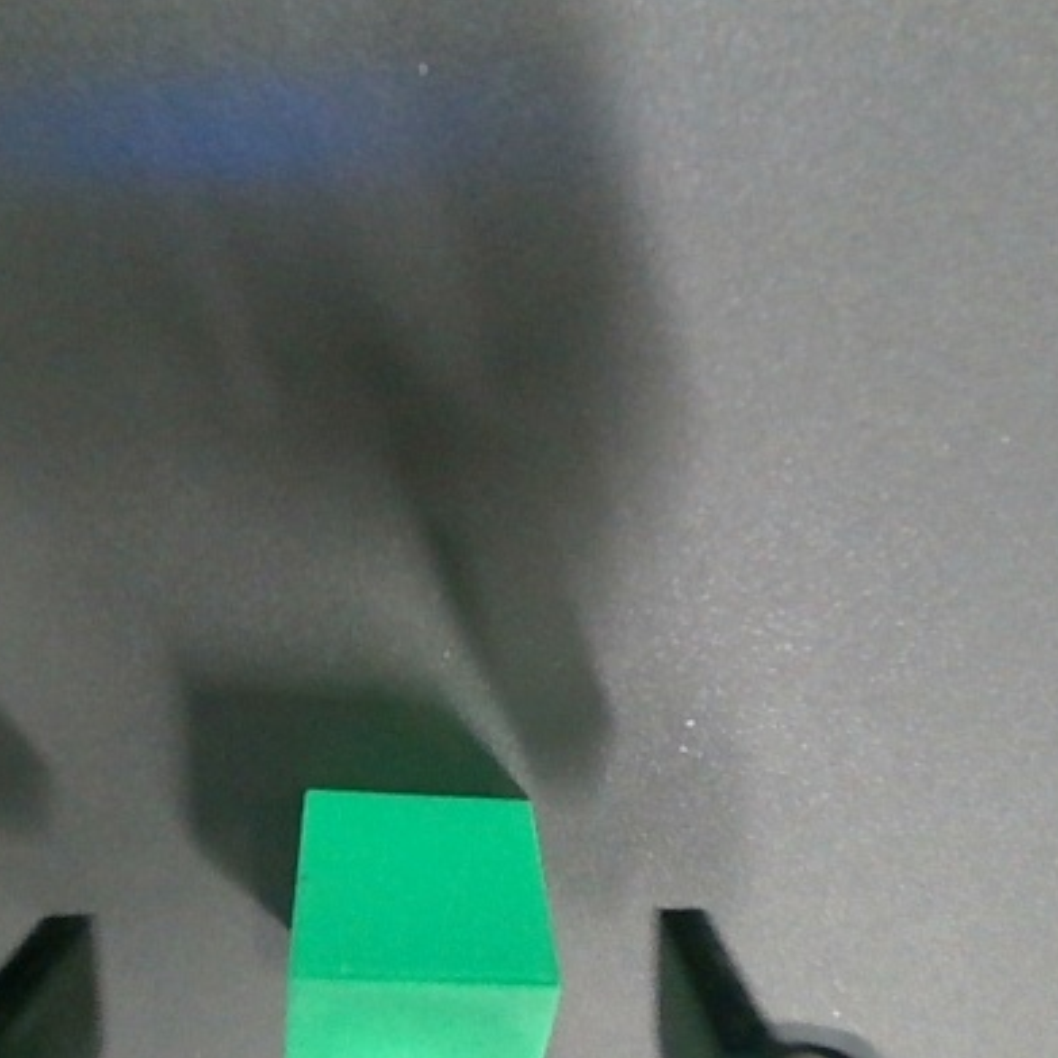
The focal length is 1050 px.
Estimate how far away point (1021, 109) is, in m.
0.111
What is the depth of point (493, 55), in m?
0.106
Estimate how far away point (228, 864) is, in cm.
16.3
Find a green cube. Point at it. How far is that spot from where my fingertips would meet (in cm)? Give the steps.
Where the fingertips would meet: at (381, 990), depth ≈ 16.4 cm
Green cube: at (423, 967), depth ≈ 13.0 cm
Ahead = object depth − fingertip depth = 13.0 − 16.4 = -3.4 cm
Right of the fingertips ≈ 0.7 cm
Down from the fingertips ≈ -1.6 cm
Distance = √(ahead² + right² + down²) = √((-3.4)² + 0.7² + (-1.6)²) = 3.8 cm
